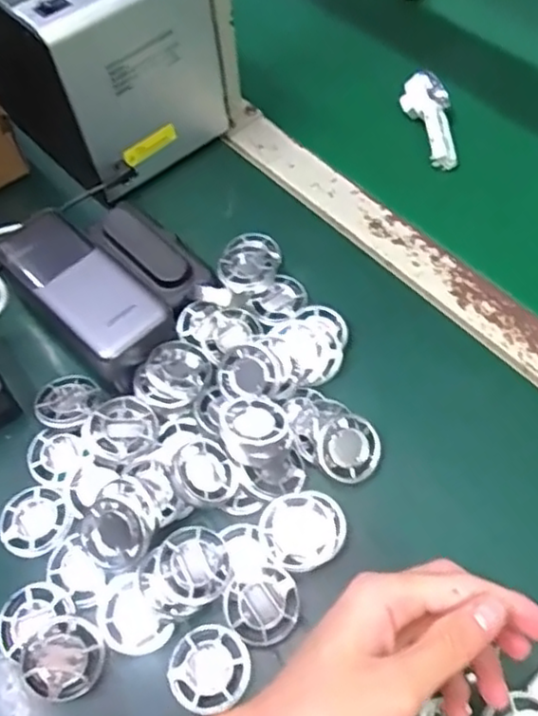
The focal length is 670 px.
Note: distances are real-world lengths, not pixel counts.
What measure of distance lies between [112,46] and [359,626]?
37.0 cm

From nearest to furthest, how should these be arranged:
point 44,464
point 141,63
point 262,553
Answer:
point 262,553 < point 44,464 < point 141,63

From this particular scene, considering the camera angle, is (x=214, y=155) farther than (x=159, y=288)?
Yes

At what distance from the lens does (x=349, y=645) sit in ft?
0.872

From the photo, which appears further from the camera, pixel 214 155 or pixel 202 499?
pixel 214 155

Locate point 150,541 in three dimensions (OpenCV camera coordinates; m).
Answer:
(-0.063, 0.099, 0.366)

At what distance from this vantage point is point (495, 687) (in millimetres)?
293

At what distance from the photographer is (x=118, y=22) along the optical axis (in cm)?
41.9

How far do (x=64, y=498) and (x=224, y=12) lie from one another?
374 mm

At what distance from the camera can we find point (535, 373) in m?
0.426

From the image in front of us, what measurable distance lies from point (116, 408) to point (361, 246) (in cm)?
21.6

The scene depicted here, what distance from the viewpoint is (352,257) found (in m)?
0.490

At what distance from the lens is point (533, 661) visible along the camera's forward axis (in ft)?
1.102

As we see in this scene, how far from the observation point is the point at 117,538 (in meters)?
0.365

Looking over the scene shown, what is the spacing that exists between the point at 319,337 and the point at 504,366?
0.407ft

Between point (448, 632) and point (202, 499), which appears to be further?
point (202, 499)

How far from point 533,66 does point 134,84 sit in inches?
15.51

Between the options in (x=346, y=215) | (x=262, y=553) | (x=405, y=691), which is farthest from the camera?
(x=346, y=215)

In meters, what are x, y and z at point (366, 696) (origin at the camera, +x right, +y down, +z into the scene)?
(0.037, 0.126, 0.252)

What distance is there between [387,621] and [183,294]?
25.6 cm

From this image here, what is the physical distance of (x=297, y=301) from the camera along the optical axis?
1.491ft

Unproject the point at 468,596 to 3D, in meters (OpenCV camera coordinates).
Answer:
(0.084, 0.100, 0.281)

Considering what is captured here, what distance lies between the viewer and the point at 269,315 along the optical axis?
45.0cm
